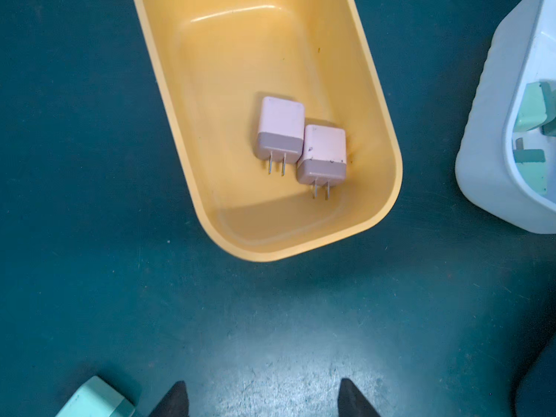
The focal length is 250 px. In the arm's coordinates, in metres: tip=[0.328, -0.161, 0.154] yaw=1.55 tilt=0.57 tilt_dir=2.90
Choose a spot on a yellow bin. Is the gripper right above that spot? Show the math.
Yellow bin: at (219, 69)
Spot straight below the gripper: (243, 305)
Error right in the picture ≈ -0.023 m
Error up in the picture ≈ 0.213 m
Picture right, in the arm's axes = (cos(yaw), sin(yaw)) = (cos(1.55), sin(1.55)) = (0.021, 1.000)
Picture up, in the arm's axes = (-sin(yaw), cos(yaw)) = (-1.000, 0.021)
Move = error right · picture right + error up · picture up = -0.023 · (0.021, 1.000) + 0.213 · (-1.000, 0.021) = (-0.213, -0.019) m
New position = tip + move = (0.328, -0.161) + (-0.213, -0.019) = (0.115, -0.180) m
Distance to move = √((-0.213)² + (-0.019)²) = 0.214 m
Lined up (within 0.02 m)? 0.214 ≥ 0.02, so no
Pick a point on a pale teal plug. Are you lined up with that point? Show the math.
Pale teal plug: at (90, 413)
Spot straight below the gripper: (243, 305)
Error right in the picture ≈ -0.121 m
Error up in the picture ≈ -0.071 m
Picture right, in the arm's axes = (cos(yaw), sin(yaw)) = (cos(1.55), sin(1.55)) = (0.021, 1.000)
Picture up, in the arm's axes = (-sin(yaw), cos(yaw)) = (-1.000, 0.021)
Move = error right · picture right + error up · picture up = -0.121 · (0.021, 1.000) + (-0.071) · (-1.000, 0.021) = (0.068, -0.122) m
New position = tip + move = (0.328, -0.161) + (0.068, -0.122) = (0.396, -0.283) m
Distance to move = √(0.068² + (-0.122)²) = 0.140 m
Lined up (within 0.02 m)? 0.140 ≥ 0.02, so no
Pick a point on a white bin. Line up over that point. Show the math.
White bin: at (482, 162)
Spot straight below the gripper: (243, 305)
Error right in the picture ≈ 0.216 m
Error up in the picture ≈ 0.123 m
Picture right, in the arm's axes = (cos(yaw), sin(yaw)) = (cos(1.55), sin(1.55)) = (0.021, 1.000)
Picture up, in the arm's axes = (-sin(yaw), cos(yaw)) = (-1.000, 0.021)
Move = error right · picture right + error up · picture up = 0.216 · (0.021, 1.000) + 0.123 · (-1.000, 0.021) = (-0.118, 0.219) m
New position = tip + move = (0.328, -0.161) + (-0.118, 0.219) = (0.210, 0.058) m
Distance to move = √((-0.118)² + 0.219²) = 0.249 m
Lined up already (within 0.02 m)? 0.249 ≥ 0.02, so no
